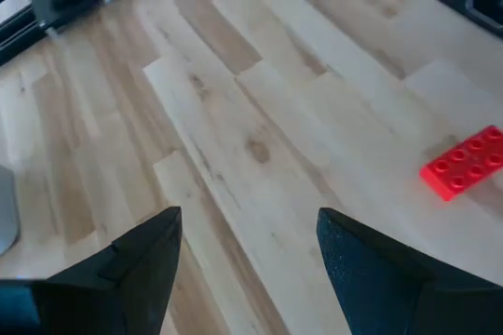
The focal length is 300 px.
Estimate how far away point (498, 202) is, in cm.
23.7
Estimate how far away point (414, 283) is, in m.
0.062
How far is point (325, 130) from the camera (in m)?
0.301
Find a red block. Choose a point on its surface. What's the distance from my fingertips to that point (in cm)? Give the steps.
Where the fingertips would meet: pixel (255, 223), depth ≈ 11.0 cm
Red block: pixel (473, 163), depth ≈ 23.3 cm
Forward = object depth − fingertip depth = 23.3 − 11.0 = 12.3 cm
Right of the fingertips ≈ 18.2 cm
Down from the fingertips ≈ -2.5 cm
Distance = √(forward² + right² + down²) = √(12.3² + 18.2² + (-2.5)²) = 22.1 cm
